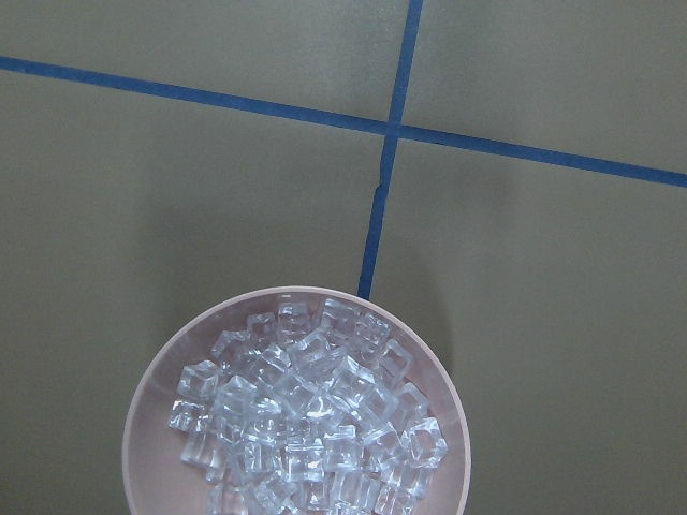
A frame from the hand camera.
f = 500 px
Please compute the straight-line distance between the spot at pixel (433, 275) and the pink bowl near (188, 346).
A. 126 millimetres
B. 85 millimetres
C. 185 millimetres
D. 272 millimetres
C.
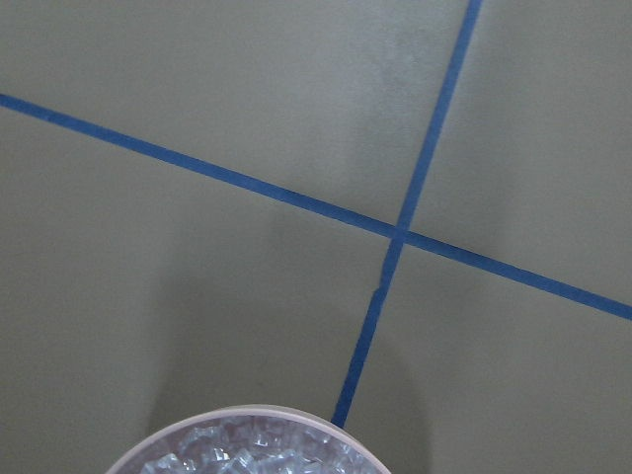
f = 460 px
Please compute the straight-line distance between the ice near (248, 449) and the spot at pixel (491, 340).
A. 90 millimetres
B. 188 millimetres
B.
